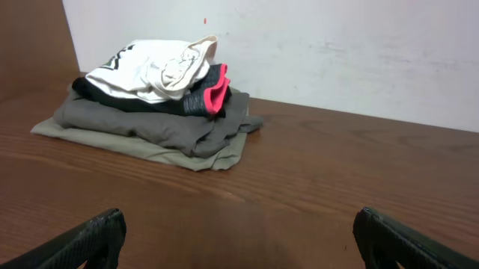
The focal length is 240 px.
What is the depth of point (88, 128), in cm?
38.1
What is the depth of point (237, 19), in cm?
54.2
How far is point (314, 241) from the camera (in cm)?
28.2
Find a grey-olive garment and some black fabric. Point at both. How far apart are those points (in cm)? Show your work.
Grey-olive garment: at (198, 135), depth ≈ 34.7 cm
Black fabric: at (187, 107), depth ≈ 37.3 cm
Gap across the image ≈ 4.9 cm
Depth gap = 37.3 - 34.7 = 2.6 cm
Total distance = √(gap across the image² + depth gap²) = √(4.9² + 2.6²) = 5.5 cm
